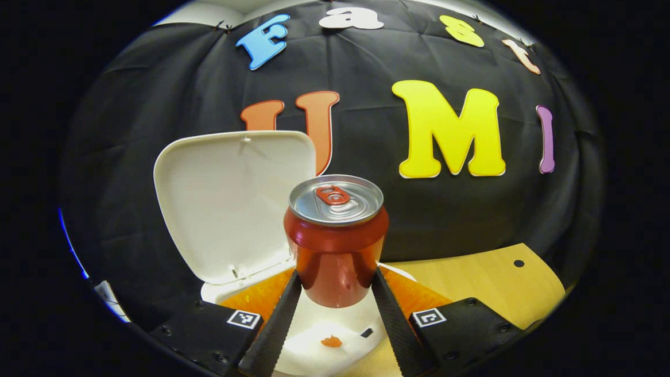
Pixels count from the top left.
**Question:** What's the range from the camera to the surface at (339, 287)? A rough figure will do.
**Answer:** 4 in

**Question:** Does the surface at (462, 285) sit beyond the 26 in mark from the camera?
**Answer:** No

**Question:** Looking at this photo, is the surface at (380, 218) or the surface at (438, 89) farther from where the picture was taken?
**Answer:** The surface at (438, 89)

**Question:** The surface at (208, 147) is how far from the camera? A rough figure will do.
**Answer:** 5 in

**Question:** Which one's further back, the surface at (409, 266) or the surface at (382, 103)?
**Answer:** The surface at (409, 266)

**Question:** Measure how far the surface at (382, 103) and the surface at (339, 287) are from each other. A rough figure will do.
**Answer:** 18 in

**Question:** how far the surface at (462, 285) from the surface at (409, 266)
A rough figure will do.
**Answer:** 8 in

